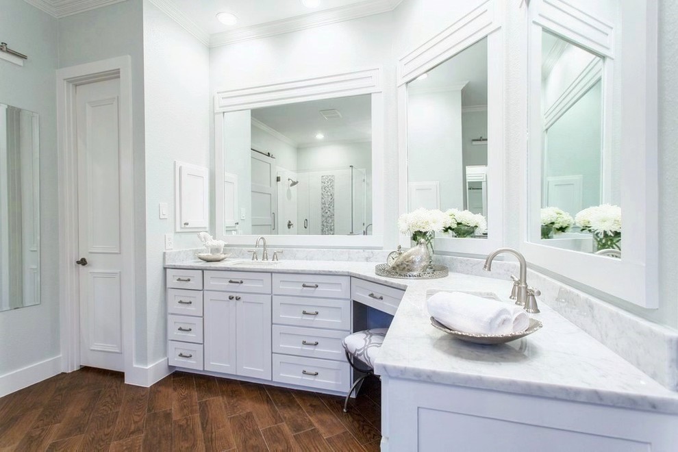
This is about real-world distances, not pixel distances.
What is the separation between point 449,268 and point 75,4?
3380 millimetres

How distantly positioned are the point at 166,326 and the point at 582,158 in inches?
108

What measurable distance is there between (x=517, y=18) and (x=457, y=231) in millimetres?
1154

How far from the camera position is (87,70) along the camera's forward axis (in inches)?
91.6

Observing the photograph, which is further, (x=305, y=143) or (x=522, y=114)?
(x=305, y=143)

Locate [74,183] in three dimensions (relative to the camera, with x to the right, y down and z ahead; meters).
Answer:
(-2.12, -0.34, 2.42)

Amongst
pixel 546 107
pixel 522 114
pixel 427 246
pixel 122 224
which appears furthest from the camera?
pixel 122 224

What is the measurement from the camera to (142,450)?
1557mm

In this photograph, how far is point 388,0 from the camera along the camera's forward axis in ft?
7.54

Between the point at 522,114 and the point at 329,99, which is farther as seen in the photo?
the point at 329,99

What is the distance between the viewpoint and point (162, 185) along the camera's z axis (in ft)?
7.66

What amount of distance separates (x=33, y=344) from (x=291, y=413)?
2.01 m

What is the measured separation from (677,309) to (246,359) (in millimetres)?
2211

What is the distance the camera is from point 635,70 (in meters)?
0.66

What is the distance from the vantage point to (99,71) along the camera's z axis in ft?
7.51

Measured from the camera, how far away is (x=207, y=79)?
2.82m

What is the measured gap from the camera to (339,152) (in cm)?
250

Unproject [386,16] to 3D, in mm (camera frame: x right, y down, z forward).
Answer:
(373, -1643, 2361)

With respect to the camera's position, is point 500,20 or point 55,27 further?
point 55,27

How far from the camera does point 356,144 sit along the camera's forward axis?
2.45m

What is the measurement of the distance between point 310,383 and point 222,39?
9.81 ft

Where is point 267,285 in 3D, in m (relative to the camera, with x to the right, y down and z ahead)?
(-0.50, 0.42, 2.12)

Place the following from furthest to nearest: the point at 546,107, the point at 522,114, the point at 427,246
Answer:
the point at 427,246 → the point at 522,114 → the point at 546,107
